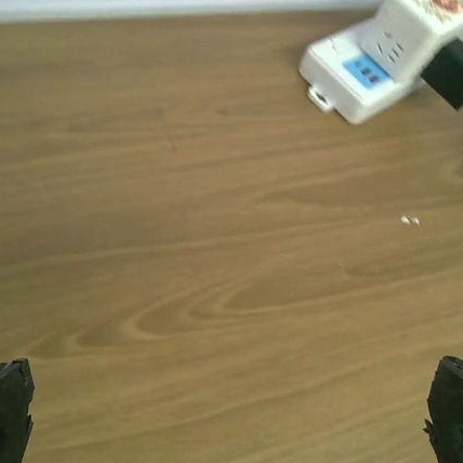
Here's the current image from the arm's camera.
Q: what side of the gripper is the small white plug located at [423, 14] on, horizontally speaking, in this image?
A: Right
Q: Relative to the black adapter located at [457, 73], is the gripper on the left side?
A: Yep
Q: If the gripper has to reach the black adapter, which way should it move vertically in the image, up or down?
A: Up
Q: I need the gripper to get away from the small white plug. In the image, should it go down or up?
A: Down
